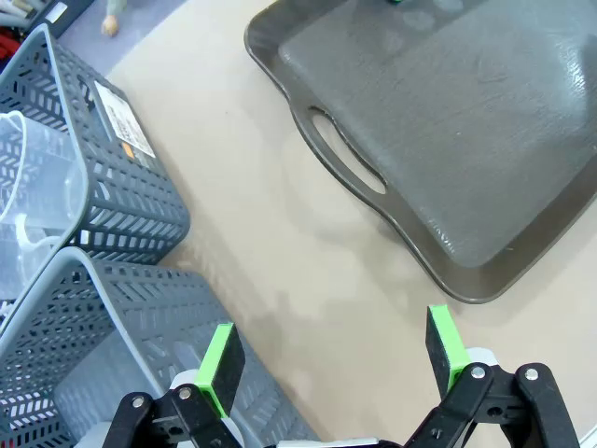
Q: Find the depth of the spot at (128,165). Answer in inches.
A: 8.5
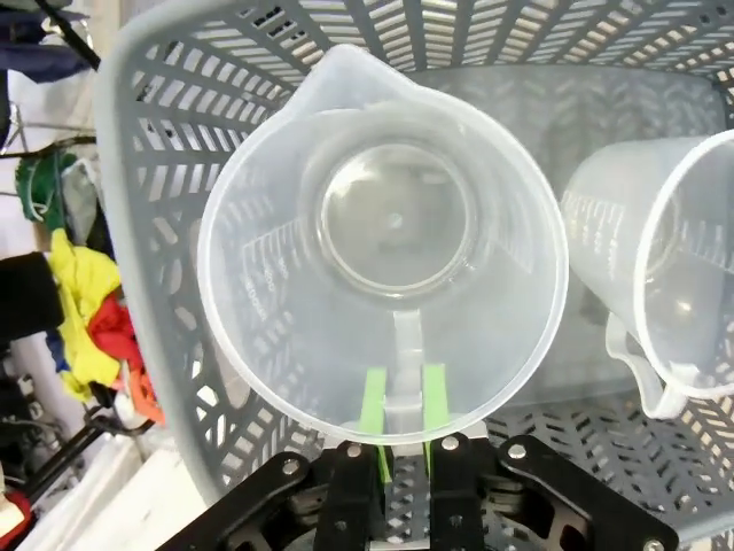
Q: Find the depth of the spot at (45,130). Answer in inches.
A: 42.2
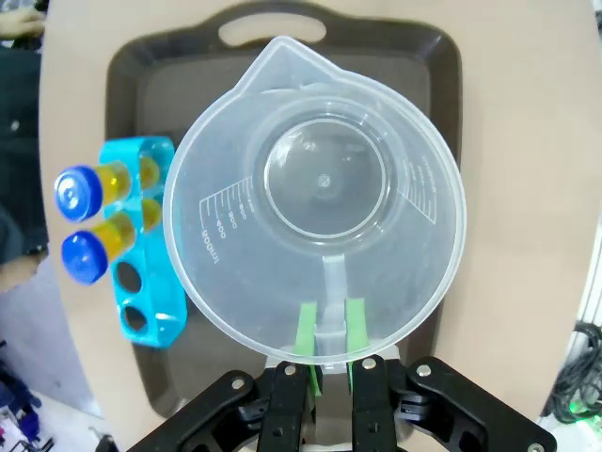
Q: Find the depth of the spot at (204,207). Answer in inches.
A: 4.7
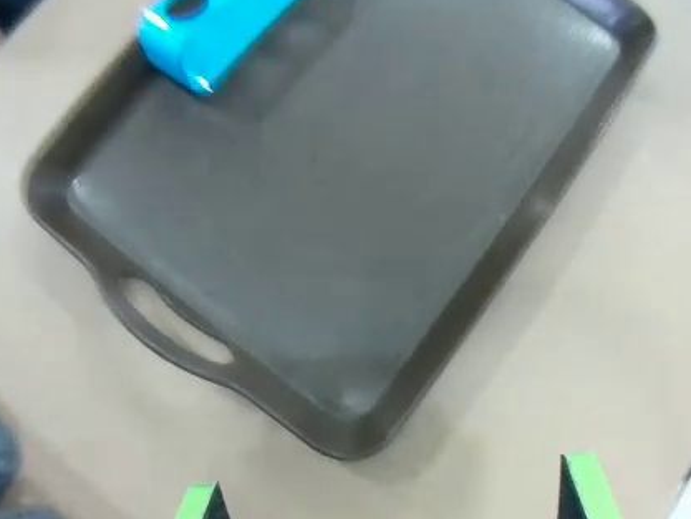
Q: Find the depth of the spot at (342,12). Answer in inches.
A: 16.2
